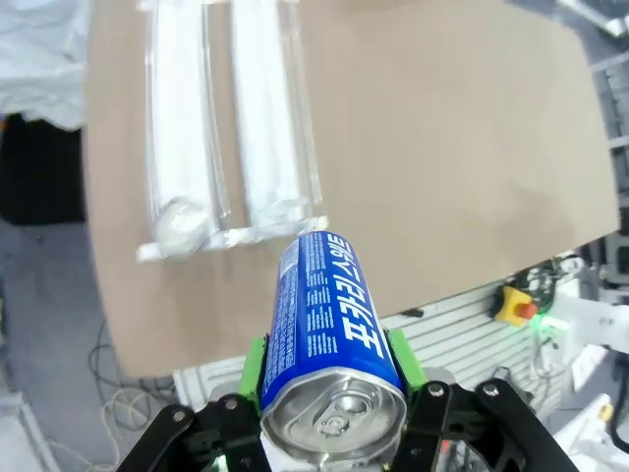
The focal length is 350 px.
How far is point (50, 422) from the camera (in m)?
1.073
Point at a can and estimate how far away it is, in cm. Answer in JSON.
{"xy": [332, 403], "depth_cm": 10.4}
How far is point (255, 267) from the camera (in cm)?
45.9
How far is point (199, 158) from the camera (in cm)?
42.4
